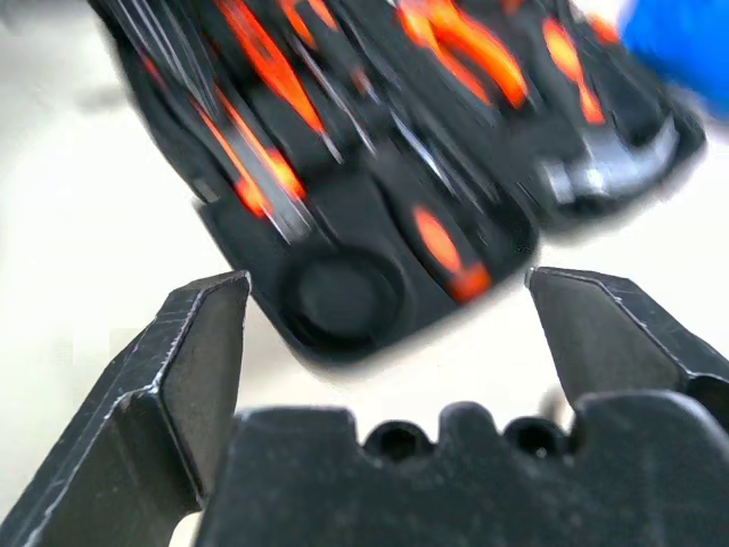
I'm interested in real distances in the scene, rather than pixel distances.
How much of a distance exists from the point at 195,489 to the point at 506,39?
0.298m

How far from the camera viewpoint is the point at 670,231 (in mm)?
265

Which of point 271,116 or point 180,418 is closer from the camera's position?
point 180,418

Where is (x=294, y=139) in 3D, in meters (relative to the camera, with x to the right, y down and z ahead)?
(-0.033, -0.067, 0.228)

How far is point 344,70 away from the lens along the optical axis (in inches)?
9.94

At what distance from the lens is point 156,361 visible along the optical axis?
0.061 metres

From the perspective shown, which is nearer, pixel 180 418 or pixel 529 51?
pixel 180 418

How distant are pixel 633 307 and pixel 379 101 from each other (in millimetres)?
206

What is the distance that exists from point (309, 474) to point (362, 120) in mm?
221

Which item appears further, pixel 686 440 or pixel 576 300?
pixel 576 300

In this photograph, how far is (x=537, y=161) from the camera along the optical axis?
0.243 m

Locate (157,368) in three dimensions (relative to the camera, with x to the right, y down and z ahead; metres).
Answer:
(-0.027, 0.013, 0.060)

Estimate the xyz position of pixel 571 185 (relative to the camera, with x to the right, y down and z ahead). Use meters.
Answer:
(0.114, -0.047, 0.241)

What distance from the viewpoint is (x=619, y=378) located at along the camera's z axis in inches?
2.82

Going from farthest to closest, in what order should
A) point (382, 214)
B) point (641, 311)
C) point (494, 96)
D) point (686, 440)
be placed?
point (494, 96)
point (382, 214)
point (641, 311)
point (686, 440)

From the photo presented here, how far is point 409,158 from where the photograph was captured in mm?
236

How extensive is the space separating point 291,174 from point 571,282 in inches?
6.31

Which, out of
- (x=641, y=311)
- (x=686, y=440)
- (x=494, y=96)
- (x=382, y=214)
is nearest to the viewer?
(x=686, y=440)

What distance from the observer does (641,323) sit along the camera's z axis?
0.217 feet

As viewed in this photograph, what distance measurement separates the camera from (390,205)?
21.9 centimetres

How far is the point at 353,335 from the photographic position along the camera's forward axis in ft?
0.616

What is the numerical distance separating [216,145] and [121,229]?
61 mm

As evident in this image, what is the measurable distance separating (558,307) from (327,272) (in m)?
0.122
